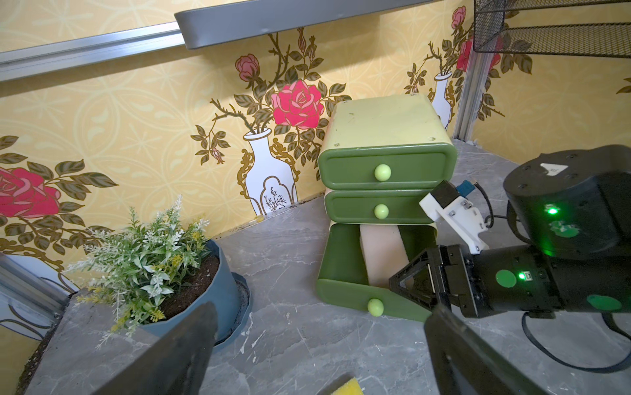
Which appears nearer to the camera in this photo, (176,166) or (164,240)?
(164,240)

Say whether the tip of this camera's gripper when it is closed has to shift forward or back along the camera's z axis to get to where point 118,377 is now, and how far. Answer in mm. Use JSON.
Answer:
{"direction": "back", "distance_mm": 37}

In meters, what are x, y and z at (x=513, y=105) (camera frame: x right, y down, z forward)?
(0.546, -0.224, 0.612)

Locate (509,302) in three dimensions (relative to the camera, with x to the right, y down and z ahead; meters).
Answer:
(0.165, 0.090, 0.189)

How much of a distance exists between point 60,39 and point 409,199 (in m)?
0.556

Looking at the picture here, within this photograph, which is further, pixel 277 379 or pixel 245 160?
pixel 245 160

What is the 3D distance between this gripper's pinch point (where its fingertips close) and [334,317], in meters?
0.313

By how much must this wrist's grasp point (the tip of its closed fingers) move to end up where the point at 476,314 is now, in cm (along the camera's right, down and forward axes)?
(14.0, 5.1, 9.9)

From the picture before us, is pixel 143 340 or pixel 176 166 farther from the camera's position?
pixel 176 166

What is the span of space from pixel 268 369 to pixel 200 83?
18.82 inches

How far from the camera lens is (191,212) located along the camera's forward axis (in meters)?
0.531

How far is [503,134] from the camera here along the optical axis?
65.6cm

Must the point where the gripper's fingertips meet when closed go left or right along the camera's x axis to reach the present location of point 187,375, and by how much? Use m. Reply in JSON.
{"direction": "left", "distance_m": 0.047}

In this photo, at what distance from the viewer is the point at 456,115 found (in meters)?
0.736

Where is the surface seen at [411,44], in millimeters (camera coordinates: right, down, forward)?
(238, -346, 556)

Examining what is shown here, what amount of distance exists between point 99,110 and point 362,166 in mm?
458

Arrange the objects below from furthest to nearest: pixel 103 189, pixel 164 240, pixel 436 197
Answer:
pixel 103 189 > pixel 164 240 > pixel 436 197

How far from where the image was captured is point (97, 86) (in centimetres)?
36.6

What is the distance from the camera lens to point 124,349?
385mm

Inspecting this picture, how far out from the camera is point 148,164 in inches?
17.70

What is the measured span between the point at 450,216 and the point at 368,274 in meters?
0.162

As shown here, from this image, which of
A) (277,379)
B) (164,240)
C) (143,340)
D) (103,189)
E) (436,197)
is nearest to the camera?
(436,197)

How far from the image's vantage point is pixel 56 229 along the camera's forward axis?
0.438 m

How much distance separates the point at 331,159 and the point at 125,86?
0.380 metres

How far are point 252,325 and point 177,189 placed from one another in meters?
0.320

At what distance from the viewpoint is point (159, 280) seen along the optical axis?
0.258 metres

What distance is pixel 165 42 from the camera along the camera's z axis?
35.2 centimetres
